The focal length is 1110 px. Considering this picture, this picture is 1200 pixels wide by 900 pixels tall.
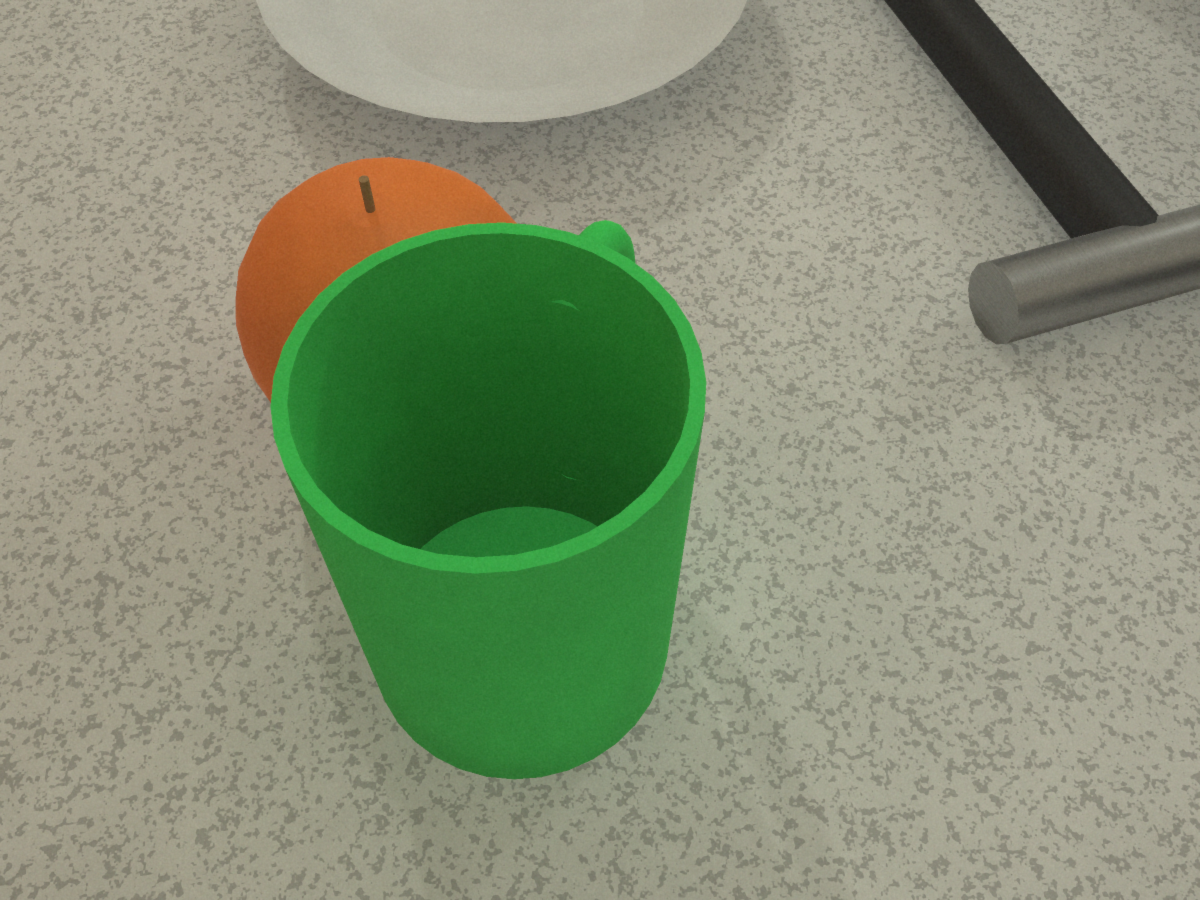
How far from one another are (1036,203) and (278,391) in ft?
0.967

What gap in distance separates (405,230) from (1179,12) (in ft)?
1.172

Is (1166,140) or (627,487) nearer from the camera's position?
(627,487)

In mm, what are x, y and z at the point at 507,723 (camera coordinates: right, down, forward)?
(-20, 60, 244)

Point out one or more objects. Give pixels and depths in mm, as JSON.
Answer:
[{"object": "mug", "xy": [500, 455], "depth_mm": 293}]

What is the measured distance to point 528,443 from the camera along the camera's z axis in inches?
11.38

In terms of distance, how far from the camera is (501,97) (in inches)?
16.07

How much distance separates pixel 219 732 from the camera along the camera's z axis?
11.17 inches

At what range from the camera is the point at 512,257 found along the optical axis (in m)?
0.230

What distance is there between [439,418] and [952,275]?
19.4 cm

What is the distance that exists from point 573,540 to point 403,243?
76 millimetres

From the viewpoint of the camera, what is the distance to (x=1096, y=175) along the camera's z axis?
1.190 feet

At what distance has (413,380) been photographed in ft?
0.833

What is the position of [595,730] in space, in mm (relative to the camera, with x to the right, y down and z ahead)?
(-1, 67, 263)

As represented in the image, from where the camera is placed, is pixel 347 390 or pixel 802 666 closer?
pixel 347 390

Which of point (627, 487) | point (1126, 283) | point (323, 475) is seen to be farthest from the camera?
point (1126, 283)

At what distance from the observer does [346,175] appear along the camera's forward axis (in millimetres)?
288

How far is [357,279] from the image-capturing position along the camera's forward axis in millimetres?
218
